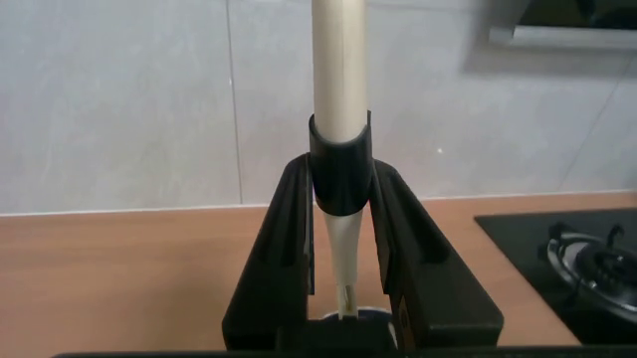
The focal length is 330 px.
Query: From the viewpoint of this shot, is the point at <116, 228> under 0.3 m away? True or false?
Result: False
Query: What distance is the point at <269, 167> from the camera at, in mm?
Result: 689 mm
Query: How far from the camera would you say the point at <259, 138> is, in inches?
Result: 25.4 in
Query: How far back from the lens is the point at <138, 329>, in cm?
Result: 44.2 cm
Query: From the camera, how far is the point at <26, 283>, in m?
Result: 0.481 m
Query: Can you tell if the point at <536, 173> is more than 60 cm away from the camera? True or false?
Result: True
